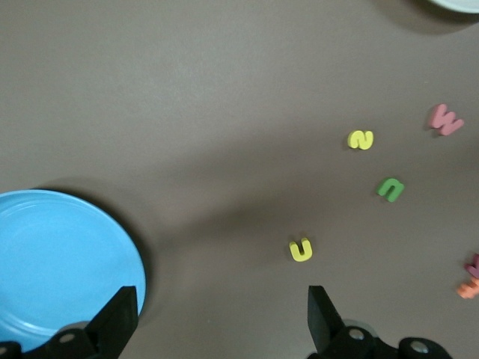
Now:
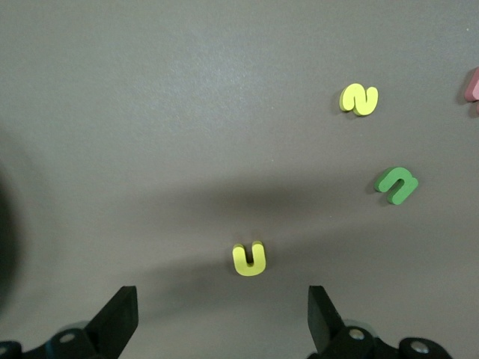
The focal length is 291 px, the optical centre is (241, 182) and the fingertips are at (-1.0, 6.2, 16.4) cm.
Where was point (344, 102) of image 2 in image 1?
[351, 143]
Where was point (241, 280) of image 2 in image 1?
[295, 264]
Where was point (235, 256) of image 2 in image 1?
[292, 249]
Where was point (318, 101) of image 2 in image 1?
[333, 142]
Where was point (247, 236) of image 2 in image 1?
[297, 236]
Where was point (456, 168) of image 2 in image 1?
[427, 172]
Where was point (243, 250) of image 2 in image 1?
[296, 245]
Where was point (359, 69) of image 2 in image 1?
[358, 119]
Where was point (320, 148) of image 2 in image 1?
[338, 173]
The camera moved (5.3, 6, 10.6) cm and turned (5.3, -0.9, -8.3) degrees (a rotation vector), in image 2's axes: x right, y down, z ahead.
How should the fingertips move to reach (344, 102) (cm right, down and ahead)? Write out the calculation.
Match in image 1: (351, 143)
Lens distortion: small
Without the rotation = (351, 143) rotated by (-5.3, 0.9, 8.3) degrees = (358, 186)
Parallax in y = 186 - 102 = 84 px
Pixels from centre = 186 - 182 = 4 px
Depth = (focal length * move down - pixels from centre * move ahead) / parallax = (291 * 6 - 4 * 10.6) / 84 = (1746 - 42.4) / 84 = 1703.6 / 84 = 20.3 cm
Right of the camera = (x - centre x) * depth / focal length = (344 - 241) * 20.3 / 291 = 7.2 cm
Down from the camera = (y - centre y) * depth / focal length = (102 - 182) * 20.3 / 291 = -5.6 cm
Offset = (right, down, depth) - fingertips = (7.2, -5.6, 20.3) - (-1.0, 6.2, 16.4) = (8.2, -11.8, 3.9) cm
Between the fingers? no
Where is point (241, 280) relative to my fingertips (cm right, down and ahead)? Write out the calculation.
Match in image 1: (295, 264)
Lens distortion: small
Without the rotation = (295, 264) rotated by (-5.3, 0.9, 8.3) degrees = (287, 302)
Parallax in x = 287 - 241 = 46 px
Pixels from centre = 287 - 241 = 46 px
Depth = (focal length * move right - pixels from centre * move ahead) / parallax = (291 * 5.3 - 46 * 10.6) / 46 = (1542.3 - 487.6) / 46 = 1054.7 / 46 = 22.9 cm
Right of the camera = (x - centre x) * depth / focal length = (241 - 241) * 22.9 / 291 = 0.0 cm
Down from the camera = (y - centre y) * depth / focal length = (280 - 182) * 22.9 / 291 = 7.7 cm
Offset = (right, down, depth) - fingertips = (0.0, 7.7, 22.9) - (-1.0, 6.2, 16.4) = (1.0, 1.5, 6.5) cm
Between the fingers? no
